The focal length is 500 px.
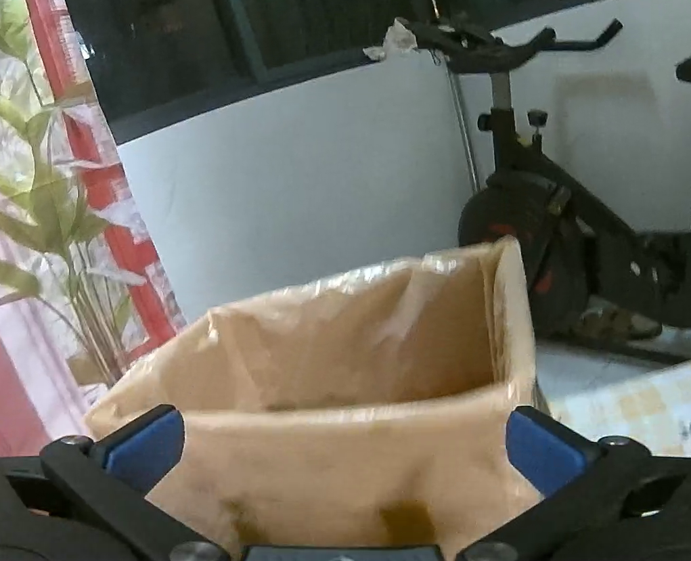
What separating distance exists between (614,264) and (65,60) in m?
1.296

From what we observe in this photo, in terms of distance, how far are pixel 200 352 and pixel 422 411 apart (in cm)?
27.2

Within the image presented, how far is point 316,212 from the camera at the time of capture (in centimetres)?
140.3

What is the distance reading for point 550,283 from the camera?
134.2 cm

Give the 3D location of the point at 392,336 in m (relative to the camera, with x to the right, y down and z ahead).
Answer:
(0.041, 0.049, 0.440)

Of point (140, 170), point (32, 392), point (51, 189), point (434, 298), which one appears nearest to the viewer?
point (434, 298)

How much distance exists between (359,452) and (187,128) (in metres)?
1.129

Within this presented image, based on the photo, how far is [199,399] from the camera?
16.71 inches

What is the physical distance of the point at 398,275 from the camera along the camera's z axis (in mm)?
427

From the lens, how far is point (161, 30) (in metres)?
1.279

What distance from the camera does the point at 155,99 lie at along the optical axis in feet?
4.221

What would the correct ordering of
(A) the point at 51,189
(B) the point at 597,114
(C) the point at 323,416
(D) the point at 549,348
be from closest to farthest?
(C) the point at 323,416 → (A) the point at 51,189 → (B) the point at 597,114 → (D) the point at 549,348

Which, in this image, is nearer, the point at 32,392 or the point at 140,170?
the point at 32,392

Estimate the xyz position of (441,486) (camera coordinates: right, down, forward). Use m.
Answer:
(0.049, 0.104, 0.239)

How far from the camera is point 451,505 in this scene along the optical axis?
0.244 m

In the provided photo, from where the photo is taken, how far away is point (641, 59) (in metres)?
1.072

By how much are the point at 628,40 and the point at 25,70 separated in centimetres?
137.8

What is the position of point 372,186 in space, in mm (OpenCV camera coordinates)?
(81, -282, 1496)

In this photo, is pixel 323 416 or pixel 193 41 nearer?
pixel 323 416

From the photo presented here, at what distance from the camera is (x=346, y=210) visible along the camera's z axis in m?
1.454

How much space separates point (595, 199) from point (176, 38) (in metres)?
1.237

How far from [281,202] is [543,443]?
50.64 inches

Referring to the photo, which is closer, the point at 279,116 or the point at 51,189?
the point at 51,189
